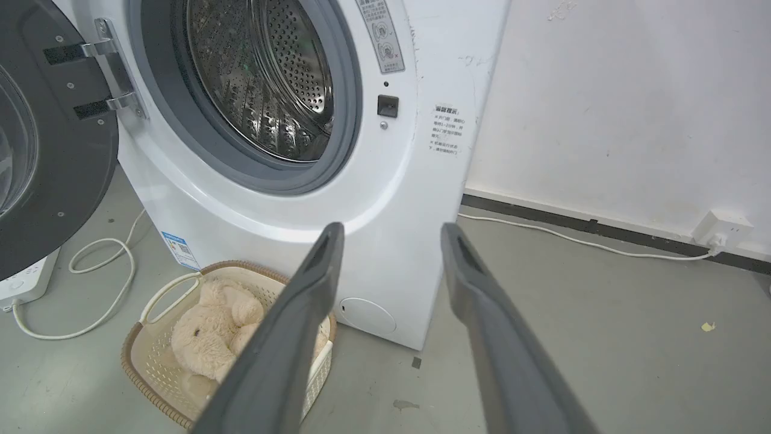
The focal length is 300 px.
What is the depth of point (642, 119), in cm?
65.7
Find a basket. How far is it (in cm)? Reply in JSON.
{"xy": [177, 390], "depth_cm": 44.8}
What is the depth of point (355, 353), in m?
0.580
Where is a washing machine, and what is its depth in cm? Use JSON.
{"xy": [282, 112], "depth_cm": 46.6}
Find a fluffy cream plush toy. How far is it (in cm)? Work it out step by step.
Position in the image: (215, 327)
Edge pixels: (189, 370), (241, 285)
Size in pixels = √((241 − 189)² + (370 − 285)²) = 100 px
Physical size ≈ 15.8 cm
Distance from the camera = focal length × physical size ÷ size in pixels = 300 × 15.8 ÷ 100 = 47.4 cm
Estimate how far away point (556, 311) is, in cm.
66.9
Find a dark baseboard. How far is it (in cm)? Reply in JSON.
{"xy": [678, 248], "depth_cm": 78.6}
